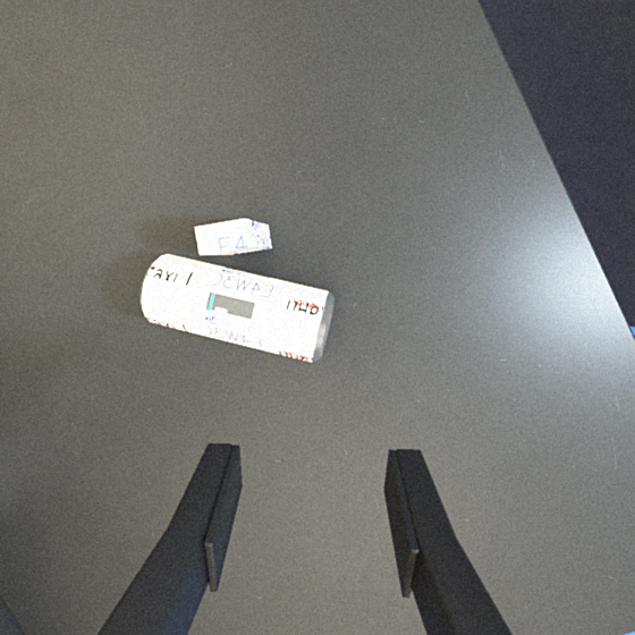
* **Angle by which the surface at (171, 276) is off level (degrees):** 35
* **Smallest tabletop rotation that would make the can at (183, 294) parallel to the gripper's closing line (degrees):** 11
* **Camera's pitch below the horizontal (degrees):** 79
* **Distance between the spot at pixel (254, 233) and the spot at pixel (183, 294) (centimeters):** 6.5
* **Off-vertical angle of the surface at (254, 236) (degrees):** 0
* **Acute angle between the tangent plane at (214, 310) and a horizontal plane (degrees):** 1
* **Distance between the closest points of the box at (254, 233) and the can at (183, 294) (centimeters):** 0.8
